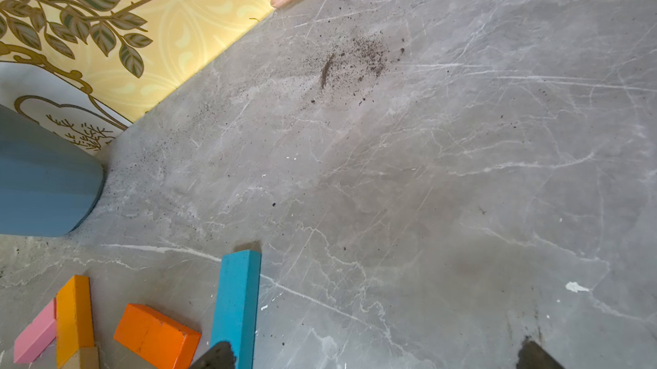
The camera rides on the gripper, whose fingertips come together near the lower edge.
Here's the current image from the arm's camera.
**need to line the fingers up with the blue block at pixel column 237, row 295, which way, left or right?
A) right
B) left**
B

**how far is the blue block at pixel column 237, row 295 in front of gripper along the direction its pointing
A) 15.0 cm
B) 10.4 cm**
B

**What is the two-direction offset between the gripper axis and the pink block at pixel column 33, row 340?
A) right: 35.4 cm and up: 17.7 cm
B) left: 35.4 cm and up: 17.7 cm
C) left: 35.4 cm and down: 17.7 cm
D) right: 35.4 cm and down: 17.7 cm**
C

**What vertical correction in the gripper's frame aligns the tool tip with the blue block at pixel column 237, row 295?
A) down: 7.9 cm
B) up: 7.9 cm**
A

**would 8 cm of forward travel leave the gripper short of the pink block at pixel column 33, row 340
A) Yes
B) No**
A

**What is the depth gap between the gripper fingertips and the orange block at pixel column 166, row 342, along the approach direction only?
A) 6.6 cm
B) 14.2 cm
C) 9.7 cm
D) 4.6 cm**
C

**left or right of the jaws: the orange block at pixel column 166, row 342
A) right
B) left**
B

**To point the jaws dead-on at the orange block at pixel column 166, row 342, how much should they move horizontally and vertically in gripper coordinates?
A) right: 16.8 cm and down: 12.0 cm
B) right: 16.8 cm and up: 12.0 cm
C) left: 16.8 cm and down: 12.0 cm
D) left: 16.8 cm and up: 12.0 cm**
C

